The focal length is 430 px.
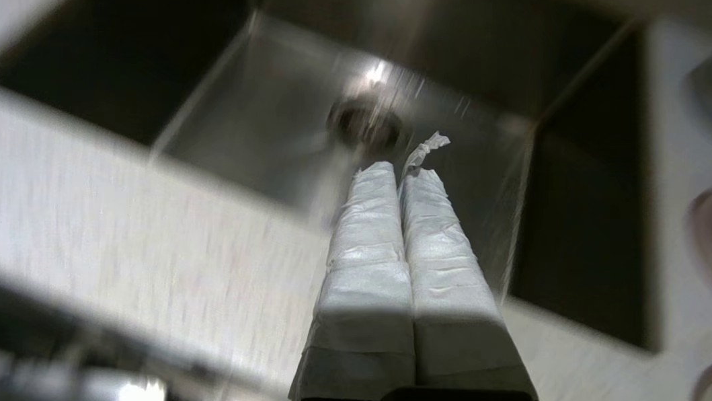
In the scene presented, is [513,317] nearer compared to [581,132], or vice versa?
[513,317]

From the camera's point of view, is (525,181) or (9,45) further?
(525,181)

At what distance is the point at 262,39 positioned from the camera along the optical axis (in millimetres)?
652

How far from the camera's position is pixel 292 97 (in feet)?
1.997

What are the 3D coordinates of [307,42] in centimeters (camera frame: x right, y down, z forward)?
(-7.4, -23.8, 65.6)

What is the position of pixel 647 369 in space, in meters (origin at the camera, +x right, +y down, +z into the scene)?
(0.182, 0.105, 0.267)

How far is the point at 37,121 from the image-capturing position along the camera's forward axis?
10.81 inches

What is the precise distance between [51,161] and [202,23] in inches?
13.48

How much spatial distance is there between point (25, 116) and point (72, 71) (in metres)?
0.115

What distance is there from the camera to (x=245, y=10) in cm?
63.6

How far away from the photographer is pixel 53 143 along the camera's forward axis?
26.8 centimetres

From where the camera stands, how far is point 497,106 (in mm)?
629

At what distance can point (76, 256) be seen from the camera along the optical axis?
23.8 centimetres

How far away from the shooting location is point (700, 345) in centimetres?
28.3

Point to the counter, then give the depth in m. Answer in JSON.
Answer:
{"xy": [124, 230], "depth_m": 0.249}

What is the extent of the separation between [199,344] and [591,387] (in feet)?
0.739

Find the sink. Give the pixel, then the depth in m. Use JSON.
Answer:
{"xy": [271, 109], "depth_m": 0.595}

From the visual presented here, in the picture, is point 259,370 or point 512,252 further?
point 512,252

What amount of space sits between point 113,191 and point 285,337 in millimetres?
136
